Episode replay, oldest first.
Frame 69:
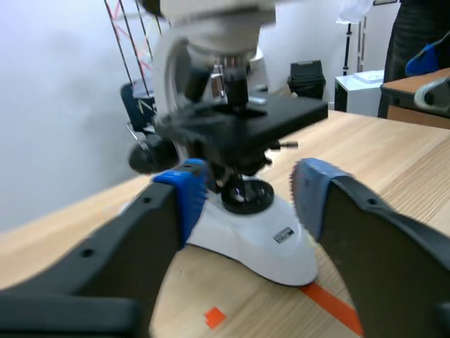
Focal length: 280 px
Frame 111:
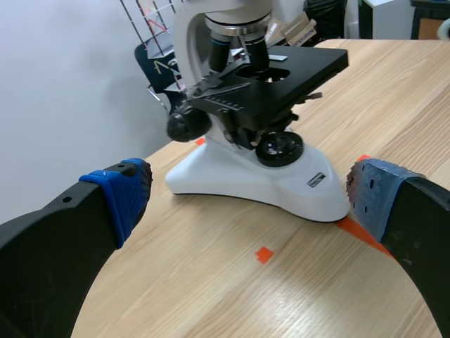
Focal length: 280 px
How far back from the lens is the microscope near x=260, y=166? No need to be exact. 370 mm
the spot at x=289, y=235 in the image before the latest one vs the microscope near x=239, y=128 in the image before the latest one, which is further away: The spot at x=289, y=235 in the image before the latest one
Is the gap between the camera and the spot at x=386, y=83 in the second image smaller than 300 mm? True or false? False
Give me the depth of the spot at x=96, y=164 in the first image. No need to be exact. 1390 mm
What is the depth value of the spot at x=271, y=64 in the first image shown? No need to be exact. 2051 mm
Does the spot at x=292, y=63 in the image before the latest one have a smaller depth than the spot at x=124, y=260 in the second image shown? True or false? False
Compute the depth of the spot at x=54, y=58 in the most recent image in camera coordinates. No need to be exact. 1142 mm
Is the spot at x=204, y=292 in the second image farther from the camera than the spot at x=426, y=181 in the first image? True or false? False
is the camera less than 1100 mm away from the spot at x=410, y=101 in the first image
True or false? True
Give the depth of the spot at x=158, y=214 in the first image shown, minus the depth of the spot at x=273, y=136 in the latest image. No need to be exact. -283 mm
